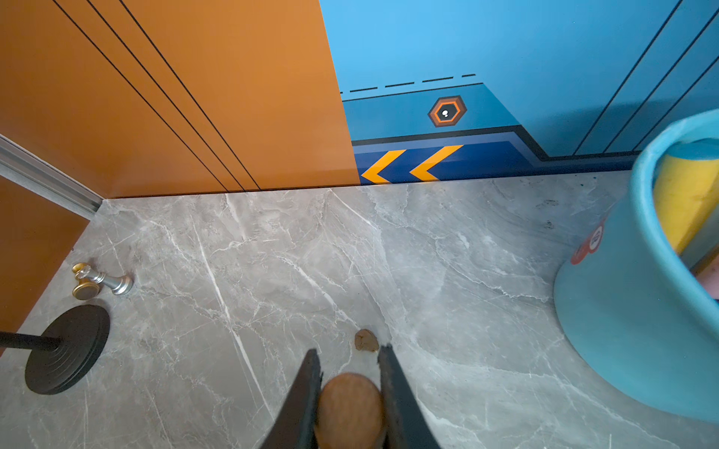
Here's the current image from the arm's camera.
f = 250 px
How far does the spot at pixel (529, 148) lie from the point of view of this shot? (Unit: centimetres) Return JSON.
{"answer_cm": 36.7}
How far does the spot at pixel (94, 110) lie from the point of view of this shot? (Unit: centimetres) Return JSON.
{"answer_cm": 37.2}
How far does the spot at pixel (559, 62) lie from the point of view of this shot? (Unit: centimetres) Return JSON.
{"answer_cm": 27.3}
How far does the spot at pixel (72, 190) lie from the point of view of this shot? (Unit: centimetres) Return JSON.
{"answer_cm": 52.5}
